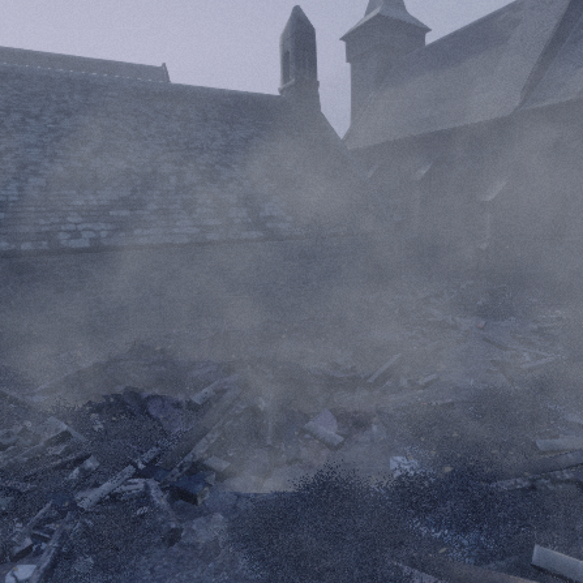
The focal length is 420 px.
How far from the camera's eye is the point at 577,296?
14.4m

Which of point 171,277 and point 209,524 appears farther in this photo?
point 171,277

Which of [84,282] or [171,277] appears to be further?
[171,277]

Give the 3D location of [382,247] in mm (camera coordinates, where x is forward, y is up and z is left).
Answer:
(16226, 1766, -3677)

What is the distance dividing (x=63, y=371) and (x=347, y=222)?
10.2m

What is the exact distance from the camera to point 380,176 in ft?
76.4

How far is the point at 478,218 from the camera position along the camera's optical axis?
58.0 feet

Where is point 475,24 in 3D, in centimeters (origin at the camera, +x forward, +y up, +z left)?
(2122, 1419, -981)

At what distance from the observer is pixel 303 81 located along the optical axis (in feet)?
65.2

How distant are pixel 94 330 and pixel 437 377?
9757mm

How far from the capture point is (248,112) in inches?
737

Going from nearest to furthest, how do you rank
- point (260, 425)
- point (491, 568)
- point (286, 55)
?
1. point (491, 568)
2. point (260, 425)
3. point (286, 55)

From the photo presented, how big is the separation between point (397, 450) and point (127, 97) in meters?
16.8

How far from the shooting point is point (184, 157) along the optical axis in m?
15.7

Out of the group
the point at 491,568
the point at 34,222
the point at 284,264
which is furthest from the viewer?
the point at 284,264

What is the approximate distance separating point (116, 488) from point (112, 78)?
16.8 m

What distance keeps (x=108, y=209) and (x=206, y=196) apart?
3.11m

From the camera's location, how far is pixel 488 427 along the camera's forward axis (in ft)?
21.3

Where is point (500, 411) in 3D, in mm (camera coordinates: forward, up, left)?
(6806, -2044, -3580)

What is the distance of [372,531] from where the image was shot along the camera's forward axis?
453cm

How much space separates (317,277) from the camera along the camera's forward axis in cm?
1563

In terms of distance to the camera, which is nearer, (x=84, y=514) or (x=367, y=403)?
(x=84, y=514)

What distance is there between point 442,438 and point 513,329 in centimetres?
706
